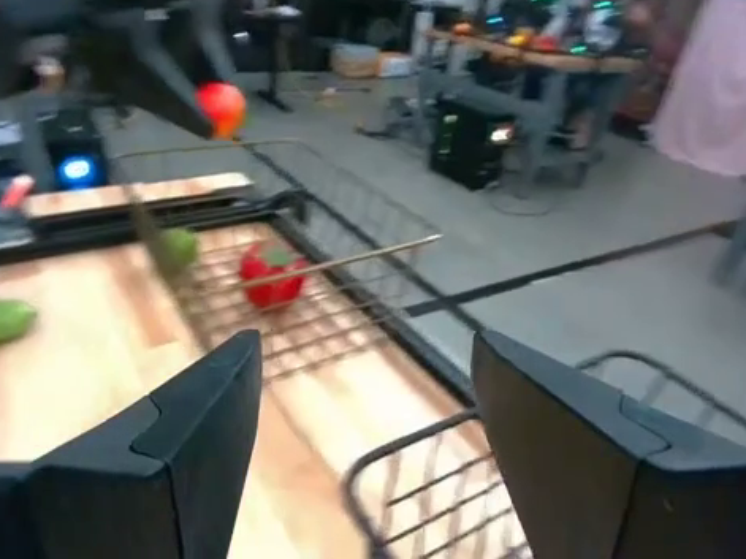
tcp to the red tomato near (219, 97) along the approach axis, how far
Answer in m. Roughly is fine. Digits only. 0.23
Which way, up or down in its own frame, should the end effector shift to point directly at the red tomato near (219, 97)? up
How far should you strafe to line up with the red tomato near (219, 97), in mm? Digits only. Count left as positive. +78
